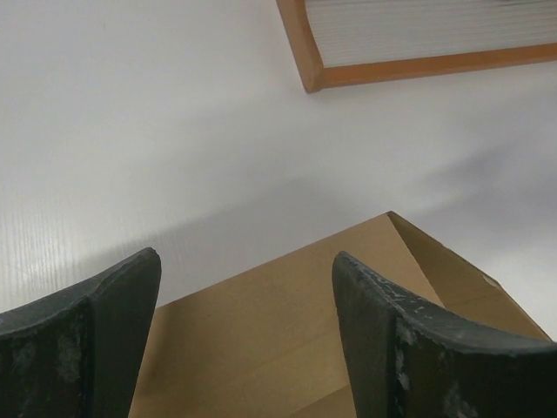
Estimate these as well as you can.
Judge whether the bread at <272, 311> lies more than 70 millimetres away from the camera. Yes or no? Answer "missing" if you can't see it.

missing

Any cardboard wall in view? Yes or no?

Yes

